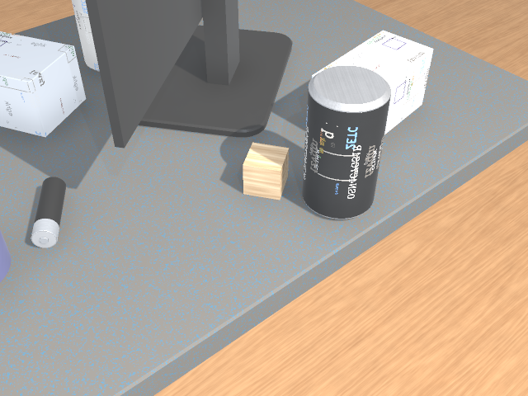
> Work out how far the battery at (49,213) is from the camera's viewpoint.
0.527 m
> Q: distance between the monitor at (190,88) and the can at (344,140)?
0.264 m
> quick q: the monitor at (190,88) farther from cam than the can at (344,140)? (Y/N)
Y
> What's the distance to the cube at (266,171) from the camera position?
0.551 m
> hey which is further back, the surface at (409,101) or the surface at (505,355)
the surface at (505,355)
> Am I right that the surface at (366,347) is closer to the camera than the surface at (23,367), or not? (Y/N)
N
